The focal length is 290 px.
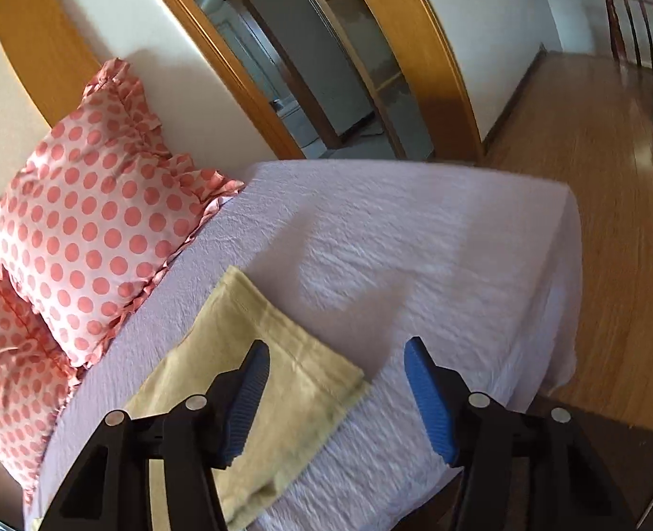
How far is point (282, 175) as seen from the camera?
385 mm

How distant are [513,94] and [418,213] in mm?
2031

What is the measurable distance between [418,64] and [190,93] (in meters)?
1.07

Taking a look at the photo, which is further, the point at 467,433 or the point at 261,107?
the point at 261,107

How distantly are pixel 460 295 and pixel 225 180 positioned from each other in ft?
1.42

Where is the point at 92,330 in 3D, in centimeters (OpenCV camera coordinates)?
(-36.6, 9.9, 34.0)

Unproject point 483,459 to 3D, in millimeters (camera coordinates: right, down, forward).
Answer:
(37, 46, 50)

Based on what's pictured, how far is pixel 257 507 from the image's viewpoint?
0.357ft

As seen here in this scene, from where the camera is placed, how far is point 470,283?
0.459 ft

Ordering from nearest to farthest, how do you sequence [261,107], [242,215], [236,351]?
[236,351]
[242,215]
[261,107]

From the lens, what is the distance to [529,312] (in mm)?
116

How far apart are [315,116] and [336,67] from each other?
19.38 inches

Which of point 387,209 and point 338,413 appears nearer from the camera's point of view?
point 338,413

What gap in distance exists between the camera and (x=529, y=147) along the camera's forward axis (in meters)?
1.12

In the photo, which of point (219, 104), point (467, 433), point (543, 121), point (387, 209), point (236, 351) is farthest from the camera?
point (543, 121)

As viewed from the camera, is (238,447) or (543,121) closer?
(238,447)

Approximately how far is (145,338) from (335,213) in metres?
0.26

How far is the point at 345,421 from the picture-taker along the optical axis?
125 millimetres

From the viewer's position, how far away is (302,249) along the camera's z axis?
238 millimetres

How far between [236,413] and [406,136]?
150.4 cm

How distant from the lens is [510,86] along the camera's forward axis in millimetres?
1366

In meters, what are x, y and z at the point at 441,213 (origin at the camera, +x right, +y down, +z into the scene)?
(0.076, -0.035, 0.184)

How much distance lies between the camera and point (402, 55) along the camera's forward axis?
1084 millimetres
